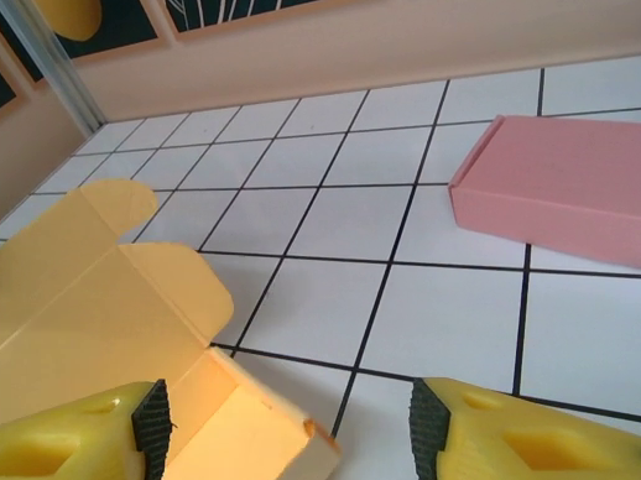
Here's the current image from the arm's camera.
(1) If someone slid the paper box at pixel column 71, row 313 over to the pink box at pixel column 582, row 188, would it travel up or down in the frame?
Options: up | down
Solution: up
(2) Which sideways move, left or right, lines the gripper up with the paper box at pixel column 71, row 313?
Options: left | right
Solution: left
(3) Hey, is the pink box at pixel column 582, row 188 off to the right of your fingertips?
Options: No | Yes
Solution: Yes
